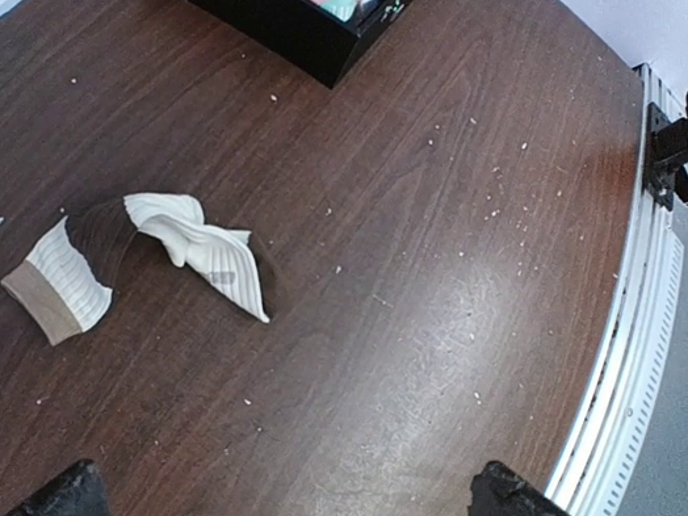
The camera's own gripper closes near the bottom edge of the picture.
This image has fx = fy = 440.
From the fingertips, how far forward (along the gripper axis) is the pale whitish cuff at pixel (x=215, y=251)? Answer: 21.7 cm.
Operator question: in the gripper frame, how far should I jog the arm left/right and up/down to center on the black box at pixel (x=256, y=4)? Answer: 2.9 cm to the left and 15.2 cm up.
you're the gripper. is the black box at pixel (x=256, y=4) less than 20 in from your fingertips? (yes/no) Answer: Yes.
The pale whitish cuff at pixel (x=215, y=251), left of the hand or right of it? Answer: Left.
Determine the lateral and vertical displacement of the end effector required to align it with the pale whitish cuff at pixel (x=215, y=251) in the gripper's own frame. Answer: 5.1 cm to the left and 3.0 cm down.
